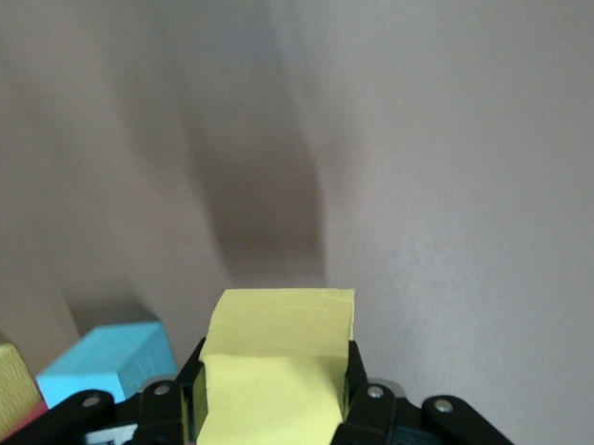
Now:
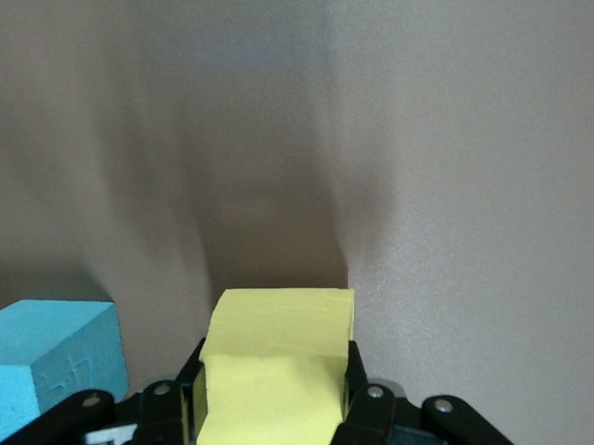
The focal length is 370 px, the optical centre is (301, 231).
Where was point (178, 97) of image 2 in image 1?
[186, 171]
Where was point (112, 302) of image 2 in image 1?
[160, 321]
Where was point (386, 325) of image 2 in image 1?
[362, 315]
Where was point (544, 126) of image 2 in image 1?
[453, 158]
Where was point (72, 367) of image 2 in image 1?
[141, 371]
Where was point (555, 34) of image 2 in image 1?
[448, 93]
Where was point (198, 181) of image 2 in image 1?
[209, 228]
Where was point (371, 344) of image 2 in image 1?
[353, 330]
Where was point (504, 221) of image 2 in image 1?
[436, 229]
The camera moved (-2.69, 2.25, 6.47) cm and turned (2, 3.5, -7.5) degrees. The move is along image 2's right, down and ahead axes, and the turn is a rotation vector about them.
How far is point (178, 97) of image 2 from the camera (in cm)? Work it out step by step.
Same point in image 1: (186, 171)
Lens distortion: small
Corrected for the turn = (186, 171) rotated by (-2, -3.5, 7.5) degrees = (170, 167)
Disparity in y = 167 - 97 = 70 px
Pixels from centre = 167 - 231 = -64 px
Depth = (focal length * move down - pixels from centre * move ahead) / disparity = (370 * 2.25 - (-64) * 6.47) / 70 = (832.5 - (-414.08)) / 70 = 1246.58 / 70 = 17.8 cm
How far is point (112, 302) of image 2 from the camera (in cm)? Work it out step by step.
Same point in image 1: (160, 321)
Lens distortion: small
Corrected for the turn = (160, 321) rotated by (-2, -3.5, 7.5) degrees = (120, 316)
Disparity in y = 316 - 302 = 14 px
Pixels from centre = 316 - 231 = 85 px
Depth = (focal length * move down - pixels from centre * move ahead) / disparity = (370 * 2.25 - 85 * 6.47) / 14 = (832.5 - 549.95) / 14 = 282.55 / 14 = 20.2 cm
